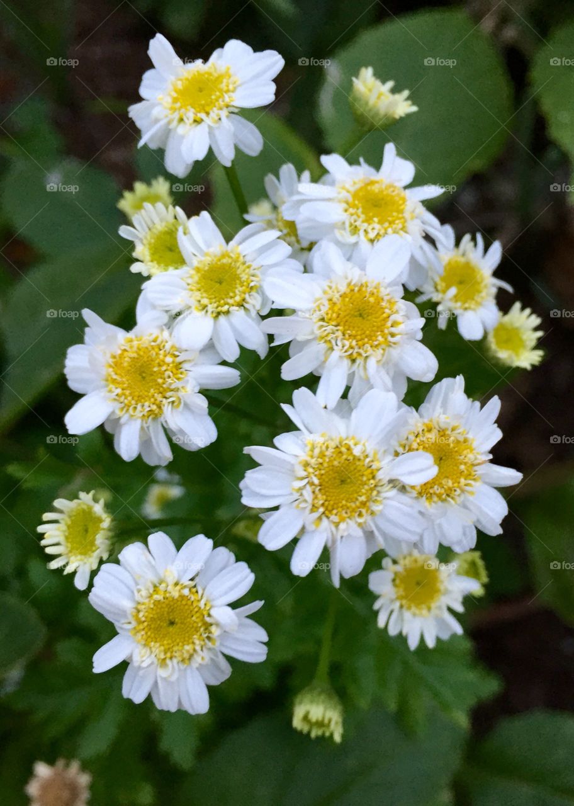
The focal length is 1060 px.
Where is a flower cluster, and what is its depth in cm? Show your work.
Location: (338, 425)
Opposite edges: (281, 58), (295, 725)
Apparent size = √((295 − 281)² + (725 − 58)²) = 667 px
Physical size ≈ 8.0 cm
Depth = focal length × physical size ÷ apparent size = 1060 × 8.0 ÷ 667 = 12.7 cm
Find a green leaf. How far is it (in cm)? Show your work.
Location: (435, 90)
Opposite edges: (332, 66), (508, 118)
Apparent size = √((508 − 332)² + (118 − 66)²) = 184 px
Physical size ≈ 3.2 cm
Depth = focal length × physical size ÷ apparent size = 1060 × 3.2 ÷ 184 = 18.4 cm
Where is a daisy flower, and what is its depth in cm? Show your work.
Location: (336, 483)
Opposite edges: (273, 550), (407, 409)
Apparent size = √((407 − 273)² + (550 − 409)²) = 195 px
Physical size ≈ 2.2 cm
Depth = focal length × physical size ÷ apparent size = 1060 × 2.2 ÷ 195 = 12.0 cm
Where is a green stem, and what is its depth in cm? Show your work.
Location: (326, 640)
Opposite edges: (320, 682), (335, 589)
Apparent size = √((335 − 320)² + (682 − 589)²) = 94 px
Physical size ≈ 1.2 cm
Depth = focal length × physical size ÷ apparent size = 1060 × 1.2 ÷ 94 = 13.5 cm
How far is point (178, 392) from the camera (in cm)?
12.7
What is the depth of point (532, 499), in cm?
20.5
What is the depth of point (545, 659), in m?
0.211
